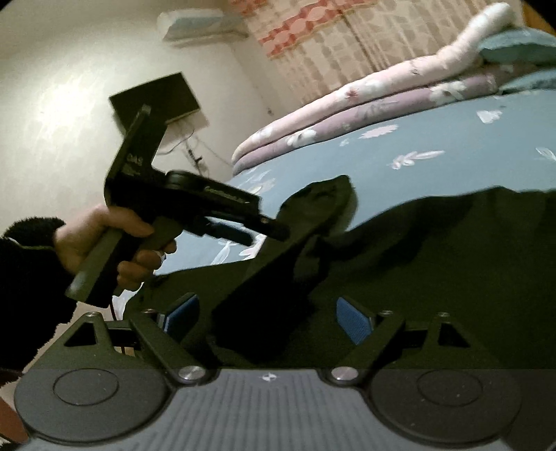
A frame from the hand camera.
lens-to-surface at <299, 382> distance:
5.1 cm
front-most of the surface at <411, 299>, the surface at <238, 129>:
the surface at <411, 299>
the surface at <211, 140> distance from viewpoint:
223.8 cm
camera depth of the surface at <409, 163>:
41.8 cm
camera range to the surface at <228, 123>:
237.2 cm
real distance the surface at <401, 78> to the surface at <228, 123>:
190.2 cm
